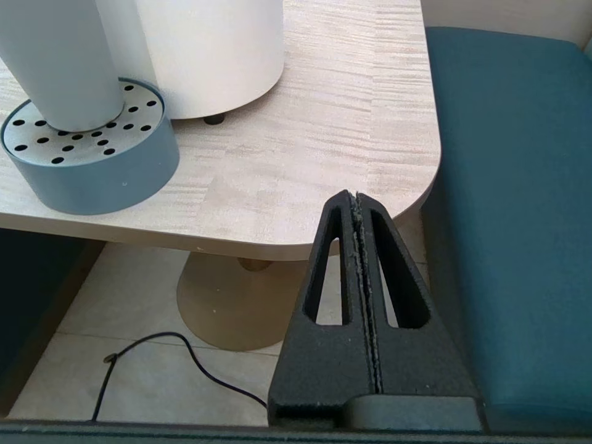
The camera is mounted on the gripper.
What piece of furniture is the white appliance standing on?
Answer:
Table
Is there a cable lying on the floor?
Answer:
Yes, a thin black one.
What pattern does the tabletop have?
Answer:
It has a pale, streaky wood-grain pattern.
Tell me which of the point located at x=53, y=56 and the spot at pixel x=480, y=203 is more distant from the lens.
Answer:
The spot at pixel x=480, y=203.
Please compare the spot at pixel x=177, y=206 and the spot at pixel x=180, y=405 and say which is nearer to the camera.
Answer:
The spot at pixel x=177, y=206.
